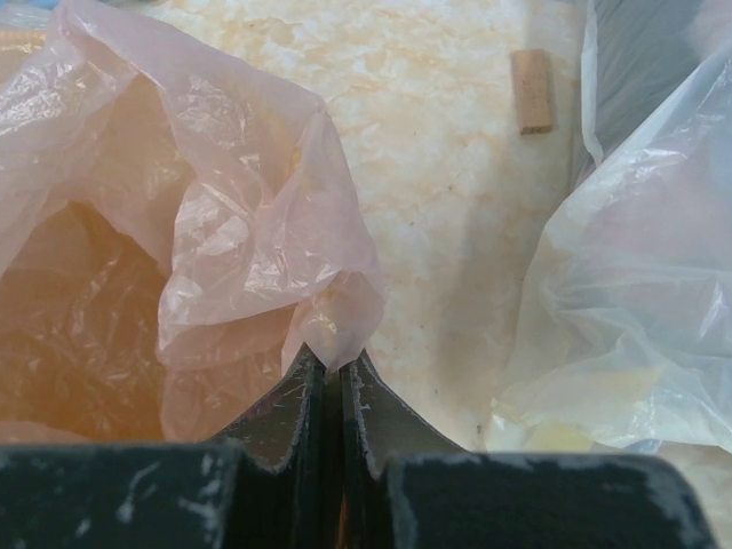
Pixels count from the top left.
Tell me whether the spot at (302, 388) is closer to the camera than the spot at (709, 368).
A) No
B) Yes

B)

Give me the range from the camera to the spot at (684, 164).
A) 8.9 centimeters
B) 25.2 centimeters
C) 15.0 centimeters

B)

Work out how far the spot at (676, 116) is from the camera's viewpoint.
A) 25.3 centimeters
B) 12.8 centimeters

A)

Compute the depth of the spot at (491, 332) in camera coordinates.
A) 23.7 centimeters
B) 41.8 centimeters
C) 7.6 centimeters
D) 13.4 centimeters

B)

